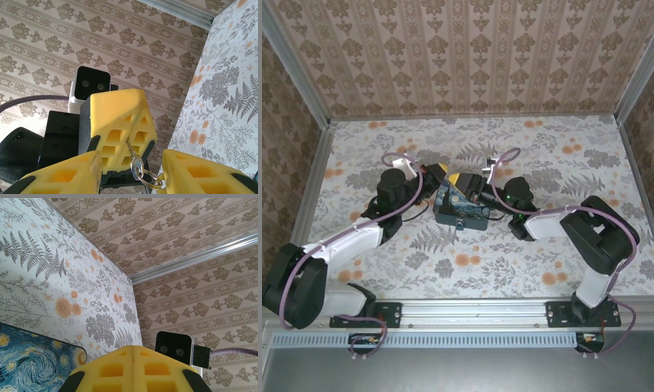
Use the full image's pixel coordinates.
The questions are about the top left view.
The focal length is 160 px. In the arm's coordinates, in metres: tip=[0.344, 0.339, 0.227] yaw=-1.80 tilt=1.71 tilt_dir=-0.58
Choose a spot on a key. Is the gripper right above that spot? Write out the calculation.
Key: at (133, 155)
Where the gripper would land: (132, 157)
Gap right in the picture ~ -0.004 m
Gap up in the picture ~ 0.014 m
Picture right, in the arm's axes = (cos(yaw), sin(yaw)) = (cos(-1.80), sin(-1.80)) = (-0.227, -0.974)
Picture up, in the arm's axes = (-sin(yaw), cos(yaw)) = (0.974, -0.227)
Move = gap right * picture right + gap up * picture up = -0.004 * (-0.227, -0.974) + 0.014 * (0.974, -0.227) = (0.015, 0.001) m
New position = tip + move = (0.344, 0.339) + (0.015, 0.001) = (0.359, 0.340) m
Length of the move = sqrt(0.015**2 + 0.001**2) = 0.015 m
Lined up (within 0.02 m)? 0.015 < 0.02, so yes
